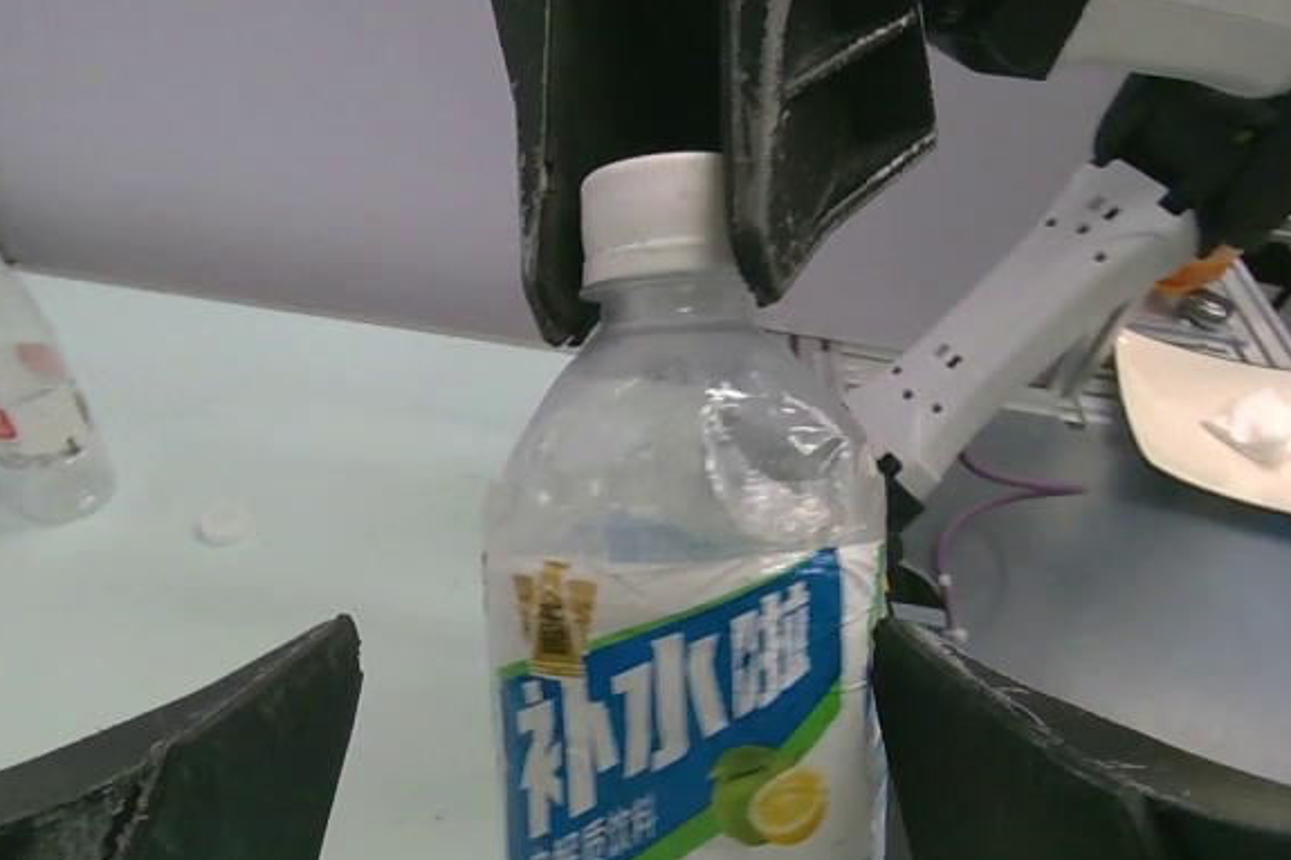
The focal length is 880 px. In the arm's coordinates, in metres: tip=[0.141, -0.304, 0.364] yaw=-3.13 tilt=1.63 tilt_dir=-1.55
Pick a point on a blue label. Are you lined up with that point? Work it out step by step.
Blue label: pixel (611, 751)
Spot straight below the gripper: (612, 643)
Gap right in the image ~ 0.000 m
Gap up in the image ~ -0.021 m
Image right, in the arm's axes = (cos(yaw), sin(yaw)) = (cos(-3.13), sin(-3.13)) = (-1.000, -0.012)
Image up, in the arm's axes = (-sin(yaw), cos(yaw)) = (0.012, -1.000)
Move = gap right * image right + gap up * image up = 0.000 * (-1.000, -0.012) + (-0.021) * (0.012, -1.000) = (0.000, 0.021) m
Goal = tip + move = (0.141, -0.304) + (0.000, 0.021) = (0.141, -0.283) m
Distance to move = sqrt(0.000**2 + 0.021**2) = 0.021 m
Lined up (within 0.02 m)? 0.021 >= 0.02, so no
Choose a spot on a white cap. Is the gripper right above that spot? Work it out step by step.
White cap: pixel (652, 212)
Spot straight below the gripper: (612, 643)
Gap right in the image ~ 0.001 m
Gap up in the image ~ 0.041 m
Image right, in the arm's axes = (cos(yaw), sin(yaw)) = (cos(-3.13), sin(-3.13)) = (-1.000, -0.012)
Image up, in the arm's axes = (-sin(yaw), cos(yaw)) = (0.012, -1.000)
Move = gap right * image right + gap up * image up = 0.001 * (-1.000, -0.012) + 0.041 * (0.012, -1.000) = (-0.001, -0.041) m
Goal = tip + move = (0.141, -0.304) + (-0.001, -0.041) = (0.140, -0.345) m
Distance to move = sqrt((-0.001)**2 + (-0.041)**2) = 0.041 m
Lined up (within 0.02 m)? 0.041 >= 0.02, so no
